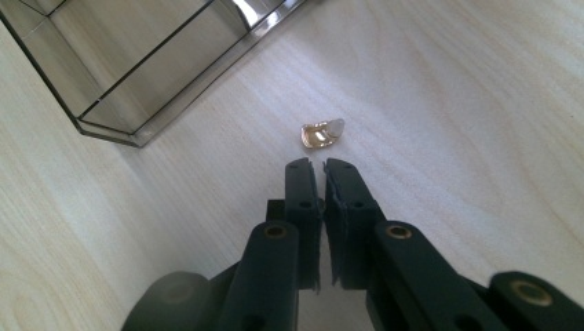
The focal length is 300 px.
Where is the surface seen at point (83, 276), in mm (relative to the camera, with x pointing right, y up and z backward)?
(-84, -45, -120)

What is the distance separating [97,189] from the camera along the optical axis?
12.3 centimetres

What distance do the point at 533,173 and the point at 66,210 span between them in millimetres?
182

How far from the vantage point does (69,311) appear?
0.119 m

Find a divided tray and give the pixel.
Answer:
(138, 62)

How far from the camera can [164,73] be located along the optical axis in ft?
0.357

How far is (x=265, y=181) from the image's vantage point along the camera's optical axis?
11.7 centimetres

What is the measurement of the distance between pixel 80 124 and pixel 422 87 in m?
0.120

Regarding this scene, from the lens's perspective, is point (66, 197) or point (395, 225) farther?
point (66, 197)

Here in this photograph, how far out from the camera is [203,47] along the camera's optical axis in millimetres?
110

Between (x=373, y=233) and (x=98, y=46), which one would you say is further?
(x=98, y=46)

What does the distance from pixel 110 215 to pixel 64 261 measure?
0.088ft

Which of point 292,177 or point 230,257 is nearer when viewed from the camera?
point 292,177

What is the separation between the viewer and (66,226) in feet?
0.404

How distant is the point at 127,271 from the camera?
0.388 ft

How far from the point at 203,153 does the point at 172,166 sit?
0.014m

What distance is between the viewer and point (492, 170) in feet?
0.355

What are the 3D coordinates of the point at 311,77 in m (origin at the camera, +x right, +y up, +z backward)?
(0.008, 0.035, -0.119)
